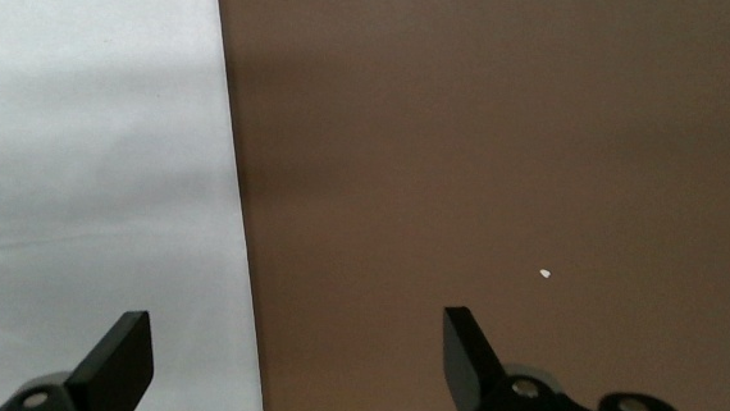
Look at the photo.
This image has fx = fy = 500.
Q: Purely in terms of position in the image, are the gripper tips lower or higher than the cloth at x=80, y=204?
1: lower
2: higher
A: 1
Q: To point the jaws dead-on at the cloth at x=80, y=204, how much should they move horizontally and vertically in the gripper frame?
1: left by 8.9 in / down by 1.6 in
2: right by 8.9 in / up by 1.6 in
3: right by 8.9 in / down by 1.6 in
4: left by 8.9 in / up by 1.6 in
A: 1
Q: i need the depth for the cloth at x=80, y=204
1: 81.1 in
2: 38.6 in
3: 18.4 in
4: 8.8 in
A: 3
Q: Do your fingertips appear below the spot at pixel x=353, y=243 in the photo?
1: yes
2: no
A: 1
